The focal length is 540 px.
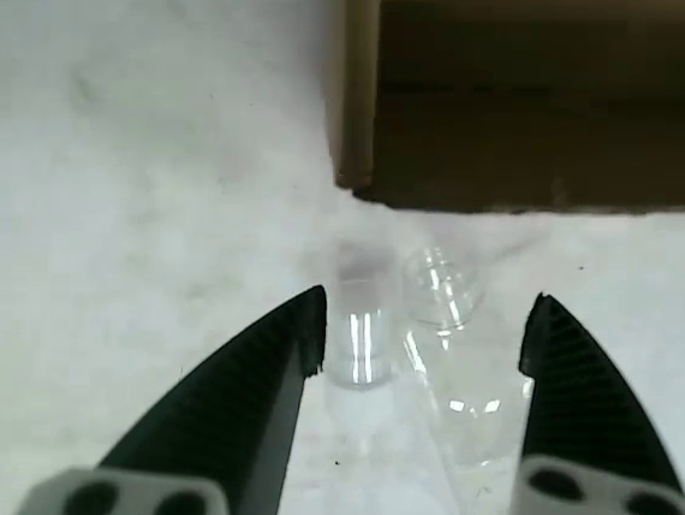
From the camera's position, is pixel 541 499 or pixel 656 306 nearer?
pixel 541 499

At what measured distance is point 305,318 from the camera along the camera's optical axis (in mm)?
124

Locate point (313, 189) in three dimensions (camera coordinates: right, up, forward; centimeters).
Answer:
(-0.8, 1.7, 13.9)

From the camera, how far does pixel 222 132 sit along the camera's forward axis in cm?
13.1

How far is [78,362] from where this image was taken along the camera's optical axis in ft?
0.512

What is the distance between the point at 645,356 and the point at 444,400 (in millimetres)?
69

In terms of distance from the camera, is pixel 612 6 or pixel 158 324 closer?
pixel 612 6

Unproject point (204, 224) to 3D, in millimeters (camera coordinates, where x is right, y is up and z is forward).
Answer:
(-35, 8, 141)

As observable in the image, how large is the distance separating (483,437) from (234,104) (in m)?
0.135

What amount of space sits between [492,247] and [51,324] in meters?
0.122

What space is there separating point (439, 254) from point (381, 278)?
0.058 ft

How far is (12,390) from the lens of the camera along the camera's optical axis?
0.158m

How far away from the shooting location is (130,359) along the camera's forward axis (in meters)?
0.157

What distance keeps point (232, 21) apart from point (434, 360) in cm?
11.0

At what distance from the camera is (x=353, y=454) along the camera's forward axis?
0.183 m

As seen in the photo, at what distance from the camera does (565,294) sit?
0.162 metres

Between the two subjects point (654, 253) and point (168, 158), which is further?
point (654, 253)

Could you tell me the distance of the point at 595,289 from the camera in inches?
6.40

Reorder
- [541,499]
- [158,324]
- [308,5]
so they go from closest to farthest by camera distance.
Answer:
[541,499]
[308,5]
[158,324]

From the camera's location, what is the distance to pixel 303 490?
188 mm

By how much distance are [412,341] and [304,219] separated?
0.052 meters

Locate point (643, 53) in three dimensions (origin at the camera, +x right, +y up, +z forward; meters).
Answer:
(0.074, 0.050, 0.129)

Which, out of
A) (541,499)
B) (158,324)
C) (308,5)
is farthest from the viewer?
(158,324)
